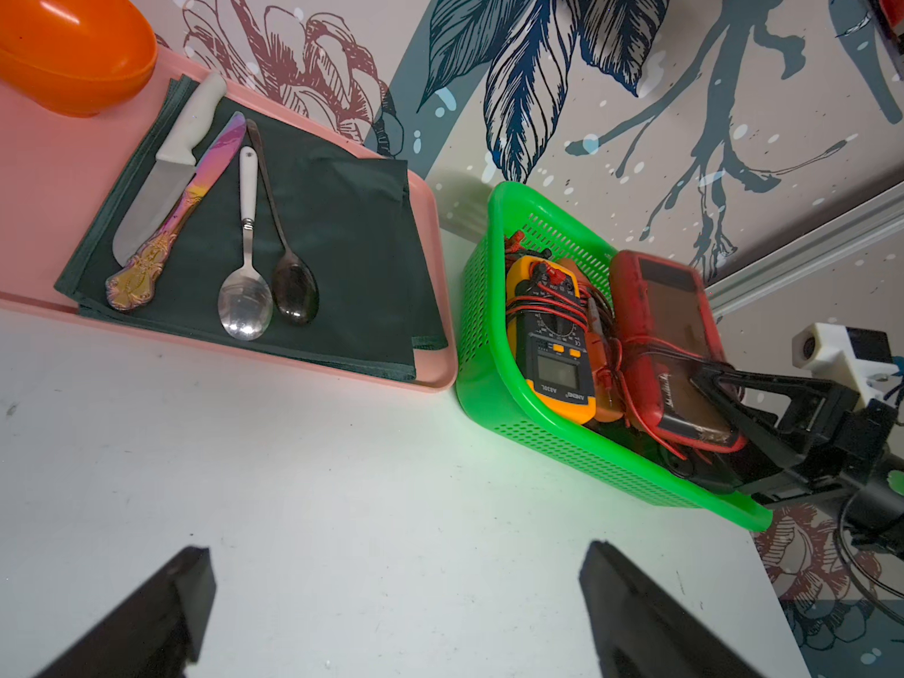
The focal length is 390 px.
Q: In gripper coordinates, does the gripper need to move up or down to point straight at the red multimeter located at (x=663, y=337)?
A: down
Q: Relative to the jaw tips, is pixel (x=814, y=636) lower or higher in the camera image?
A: Lower.
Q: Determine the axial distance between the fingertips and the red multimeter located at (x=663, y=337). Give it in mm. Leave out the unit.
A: 247
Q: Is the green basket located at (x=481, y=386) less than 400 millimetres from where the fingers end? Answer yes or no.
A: Yes.
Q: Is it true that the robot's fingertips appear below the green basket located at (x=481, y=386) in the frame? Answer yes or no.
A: Yes.
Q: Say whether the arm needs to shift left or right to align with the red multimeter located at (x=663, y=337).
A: right
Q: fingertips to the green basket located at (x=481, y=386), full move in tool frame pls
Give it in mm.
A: right 68, then down 91, then forward 211
